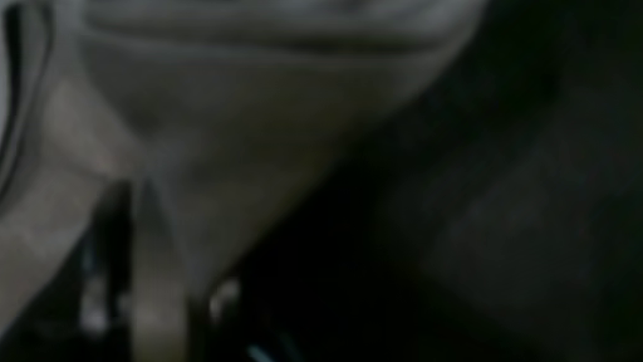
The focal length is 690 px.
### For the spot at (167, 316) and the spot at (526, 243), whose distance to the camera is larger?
the spot at (526, 243)

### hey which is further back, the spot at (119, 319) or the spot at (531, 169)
the spot at (531, 169)

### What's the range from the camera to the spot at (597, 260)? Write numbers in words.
thirteen centimetres

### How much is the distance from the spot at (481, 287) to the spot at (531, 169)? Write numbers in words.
two centimetres

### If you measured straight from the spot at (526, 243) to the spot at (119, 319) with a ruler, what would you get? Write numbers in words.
seven centimetres

